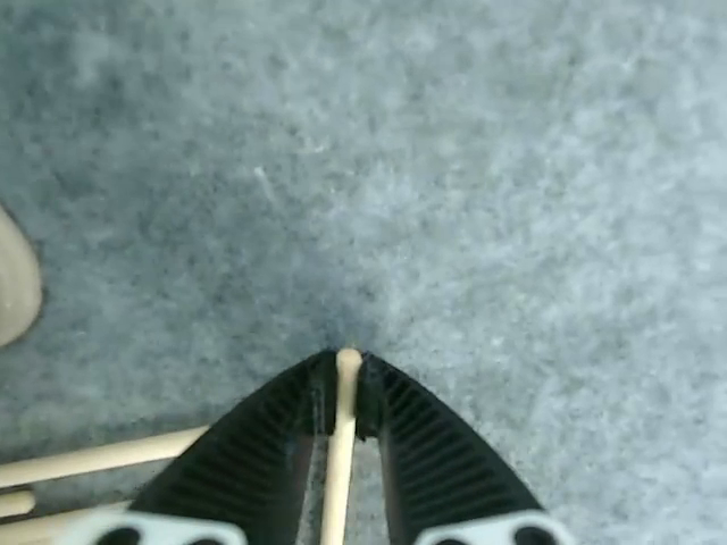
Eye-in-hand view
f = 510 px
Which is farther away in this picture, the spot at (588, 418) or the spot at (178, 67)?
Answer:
My answer is the spot at (588, 418).
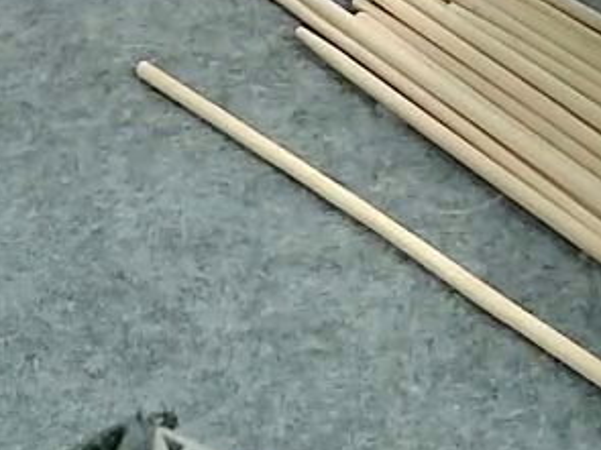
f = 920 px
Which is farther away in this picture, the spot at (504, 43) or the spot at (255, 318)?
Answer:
My answer is the spot at (504, 43).
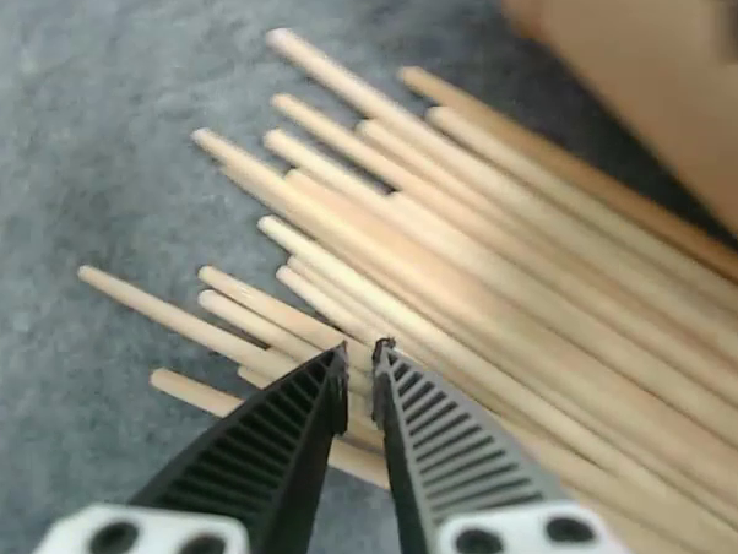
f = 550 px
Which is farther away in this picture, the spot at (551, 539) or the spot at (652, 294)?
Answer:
My answer is the spot at (652, 294).
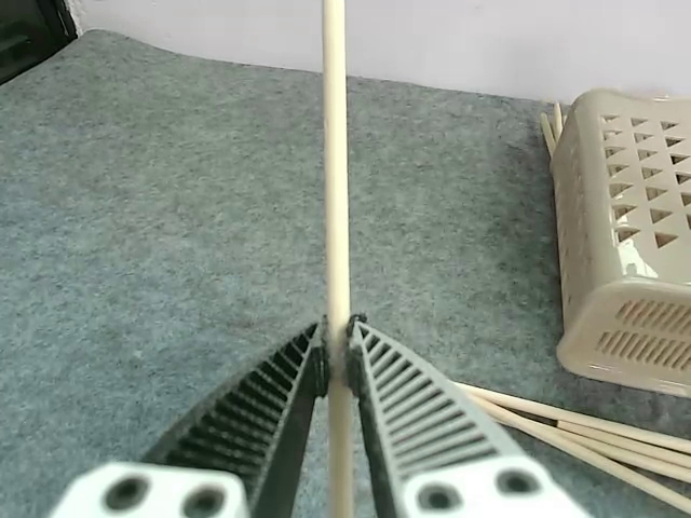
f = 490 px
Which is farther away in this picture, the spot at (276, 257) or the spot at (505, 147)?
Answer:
My answer is the spot at (505, 147).
